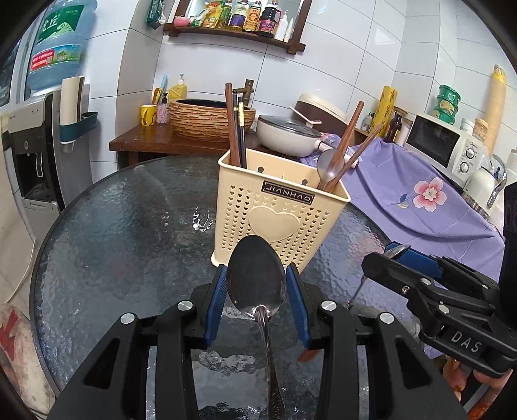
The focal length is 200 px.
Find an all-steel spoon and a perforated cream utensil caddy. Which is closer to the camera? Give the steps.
All-steel spoon: at (256, 281), depth ≈ 11.0 cm
Perforated cream utensil caddy: at (278, 216), depth ≈ 21.4 cm
Comparison: 11.0 < 21.4
Closer: all-steel spoon
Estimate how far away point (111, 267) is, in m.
0.223
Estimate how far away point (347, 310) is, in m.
0.072
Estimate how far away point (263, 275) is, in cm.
11.2
